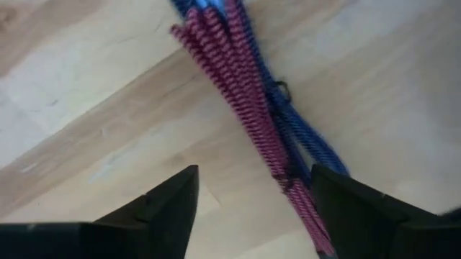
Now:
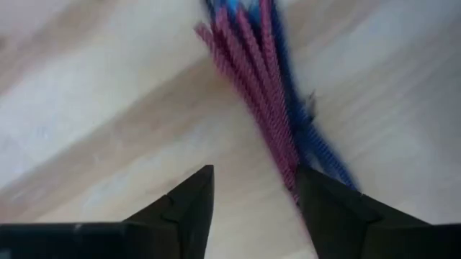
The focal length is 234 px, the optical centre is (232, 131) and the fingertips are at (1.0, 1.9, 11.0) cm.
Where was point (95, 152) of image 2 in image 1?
[103, 125]
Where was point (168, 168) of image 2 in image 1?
[171, 144]
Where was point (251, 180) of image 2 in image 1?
[244, 160]
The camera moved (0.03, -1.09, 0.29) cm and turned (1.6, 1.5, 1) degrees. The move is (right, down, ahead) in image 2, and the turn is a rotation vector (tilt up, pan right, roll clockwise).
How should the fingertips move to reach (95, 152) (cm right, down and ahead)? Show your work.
Same point in image 1: (103, 125)
Lens distortion: small, but the shift is too small to rely on once the turn is undone
Depth: about 13.9 cm
Right of the camera = (x - centre x) * depth / focal length = (95 - 232) * 13.9 / 234 = -8.1 cm
Down from the camera = (y - centre y) * depth / focal length = (152 - 131) * 13.9 / 234 = 1.2 cm
From the fingertips = (right, down, depth) - fingertips = (-8.1, 1.2, 13.9) - (1.0, 1.9, 11.0) = (-9.1, -0.7, 2.9) cm
Between the fingers? no
